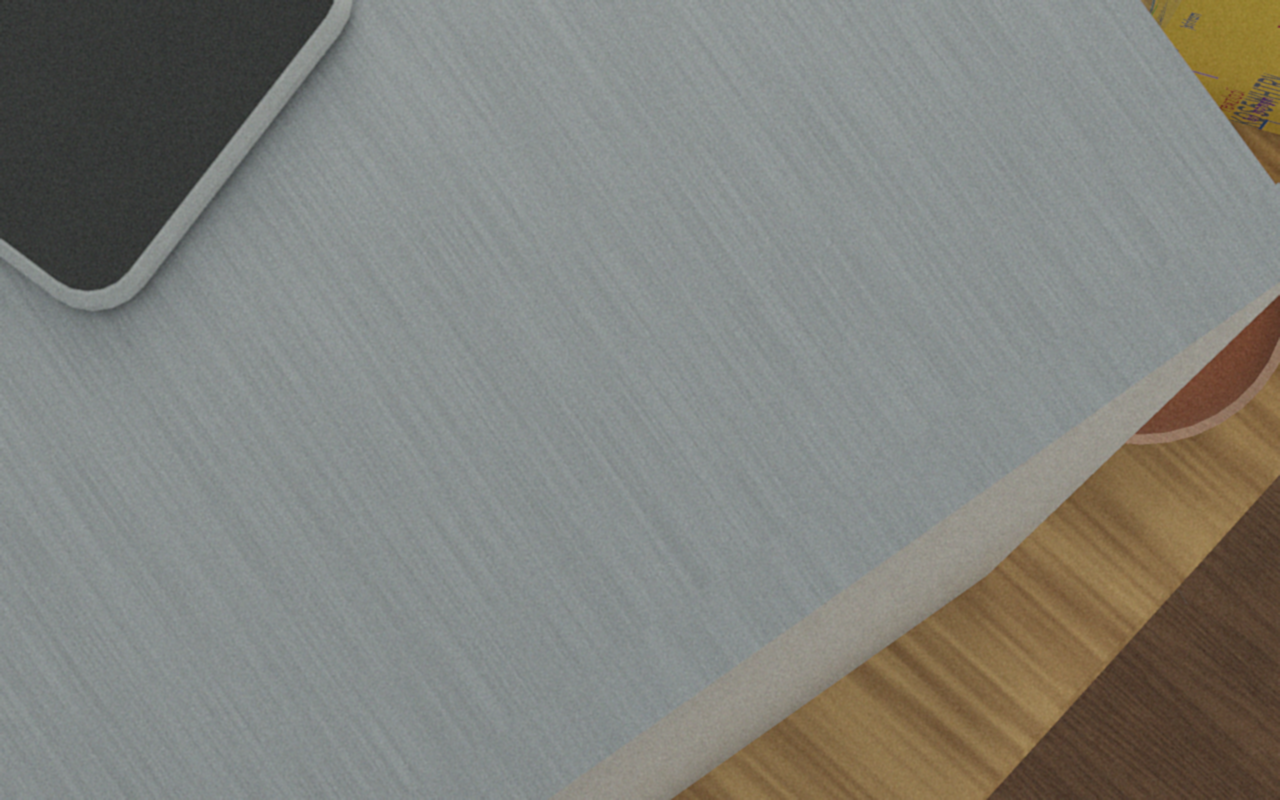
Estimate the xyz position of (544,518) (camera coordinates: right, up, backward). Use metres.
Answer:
(-0.015, -0.018, -0.646)

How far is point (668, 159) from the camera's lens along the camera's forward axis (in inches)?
25.67

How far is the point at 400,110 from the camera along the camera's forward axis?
2.143ft

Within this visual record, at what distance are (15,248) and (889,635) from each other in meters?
0.570

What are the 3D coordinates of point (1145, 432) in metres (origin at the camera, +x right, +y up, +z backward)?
(0.155, -0.010, -1.281)

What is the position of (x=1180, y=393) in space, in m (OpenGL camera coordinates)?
(0.168, 0.002, -1.302)

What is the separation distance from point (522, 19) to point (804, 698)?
0.582m

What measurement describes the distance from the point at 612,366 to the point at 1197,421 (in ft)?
2.147

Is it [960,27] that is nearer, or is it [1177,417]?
[960,27]

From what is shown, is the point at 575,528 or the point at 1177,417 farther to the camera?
the point at 1177,417

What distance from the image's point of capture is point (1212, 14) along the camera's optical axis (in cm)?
119.4

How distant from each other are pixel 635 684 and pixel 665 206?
7.4 cm

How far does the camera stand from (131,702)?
0.642 meters

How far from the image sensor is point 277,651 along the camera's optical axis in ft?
2.110

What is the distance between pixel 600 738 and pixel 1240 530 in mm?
1497

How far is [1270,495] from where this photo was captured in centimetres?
210.8

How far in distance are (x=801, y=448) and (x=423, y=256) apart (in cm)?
6.6

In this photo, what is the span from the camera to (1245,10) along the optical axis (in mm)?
1179

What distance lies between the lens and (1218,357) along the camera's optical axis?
1.303 meters

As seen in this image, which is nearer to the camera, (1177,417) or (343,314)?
(343,314)

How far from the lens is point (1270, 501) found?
2108 millimetres
